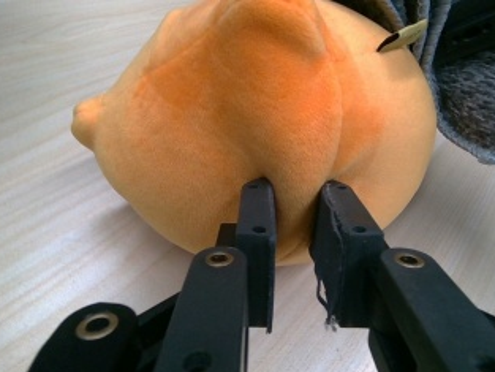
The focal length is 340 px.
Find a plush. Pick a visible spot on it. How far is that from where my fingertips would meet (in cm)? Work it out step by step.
Where the fingertips would meet: pixel (295, 209), depth ≈ 11.2 cm
Plush: pixel (258, 92), depth ≈ 10.7 cm
Ahead = object depth - fingertip depth = 10.7 - 11.2 = -0.5 cm
Right of the fingertips ≈ -1.2 cm
Down from the fingertips ≈ -3.7 cm
Distance = √(ahead² + right² + down²) = √((-0.5)² + (-1.2)² + (-3.7)²) = 3.9 cm
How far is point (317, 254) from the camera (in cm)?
9.8
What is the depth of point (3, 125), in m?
0.185
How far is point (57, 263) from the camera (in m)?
0.150
